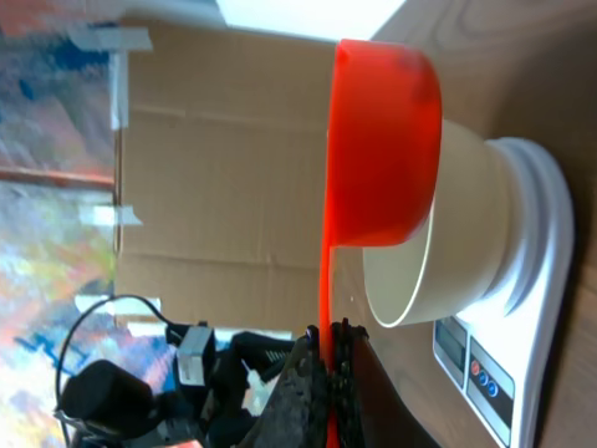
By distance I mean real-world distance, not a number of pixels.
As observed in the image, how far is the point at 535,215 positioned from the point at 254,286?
96.5 cm

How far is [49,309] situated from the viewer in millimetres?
1159

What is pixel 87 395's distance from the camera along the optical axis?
391 millimetres

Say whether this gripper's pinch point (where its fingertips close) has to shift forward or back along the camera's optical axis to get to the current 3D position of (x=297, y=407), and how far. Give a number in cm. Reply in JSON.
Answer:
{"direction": "back", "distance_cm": 2.7}

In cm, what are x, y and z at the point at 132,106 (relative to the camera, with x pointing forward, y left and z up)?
(103.7, 41.6, 29.6)

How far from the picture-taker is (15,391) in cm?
121.3

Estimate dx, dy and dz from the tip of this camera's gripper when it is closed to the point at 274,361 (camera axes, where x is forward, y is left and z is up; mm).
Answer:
(370, 32, -123)

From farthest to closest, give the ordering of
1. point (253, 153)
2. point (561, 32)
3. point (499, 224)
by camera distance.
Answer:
1. point (253, 153)
2. point (561, 32)
3. point (499, 224)

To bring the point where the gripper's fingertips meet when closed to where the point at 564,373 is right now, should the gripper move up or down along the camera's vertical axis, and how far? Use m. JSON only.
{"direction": "down", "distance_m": 0.062}

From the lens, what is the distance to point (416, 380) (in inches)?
19.23

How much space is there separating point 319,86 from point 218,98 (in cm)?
25.9

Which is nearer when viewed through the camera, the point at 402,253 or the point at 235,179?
the point at 402,253

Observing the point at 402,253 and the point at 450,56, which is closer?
the point at 402,253

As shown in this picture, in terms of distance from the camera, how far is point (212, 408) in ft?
1.307

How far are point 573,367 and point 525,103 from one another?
20.2 cm

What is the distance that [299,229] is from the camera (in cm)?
112.2

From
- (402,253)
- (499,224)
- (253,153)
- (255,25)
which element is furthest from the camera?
(253,153)

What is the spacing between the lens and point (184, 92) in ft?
3.383

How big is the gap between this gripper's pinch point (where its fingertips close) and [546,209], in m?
0.217

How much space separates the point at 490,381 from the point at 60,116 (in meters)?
1.130

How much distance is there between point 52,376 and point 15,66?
84.8 cm

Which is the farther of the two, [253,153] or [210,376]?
[253,153]

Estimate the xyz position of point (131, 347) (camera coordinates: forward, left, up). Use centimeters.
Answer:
(118.7, 47.9, -35.6)

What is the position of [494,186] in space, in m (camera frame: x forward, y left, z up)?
(0.248, -0.124, 0.024)

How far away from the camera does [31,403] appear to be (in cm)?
122.3

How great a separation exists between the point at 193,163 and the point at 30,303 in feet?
1.991

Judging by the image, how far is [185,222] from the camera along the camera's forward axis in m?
1.103
